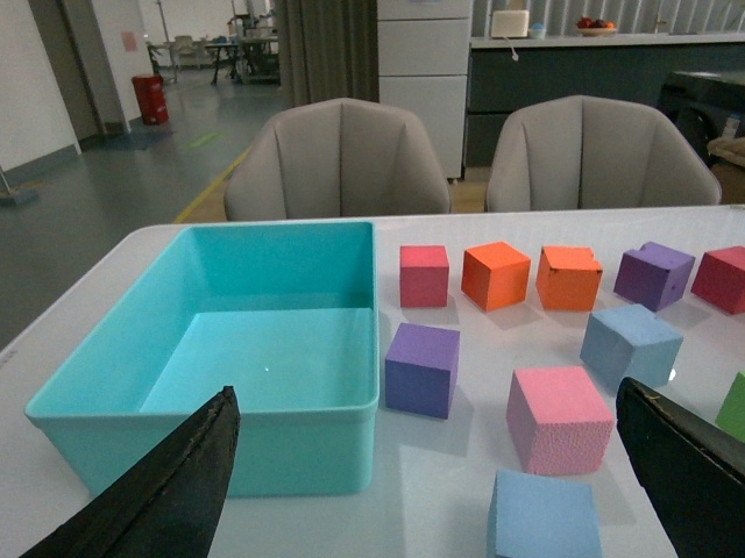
distance camera the large teal plastic bin at x=309, y=446
In inches, please. Leave out the unit. -> 12.6
How far up or down in the gripper frame must the TCP shift to be aligned with the large teal plastic bin at x=309, y=446? In inches, please. Leave out the unit. Use signs: + is up. -> -7.3
Is the large teal plastic bin at x=309, y=446 left or right of the gripper, and by how much? In inches, please. Leave out the unit. Count left as positive. -> 2.0
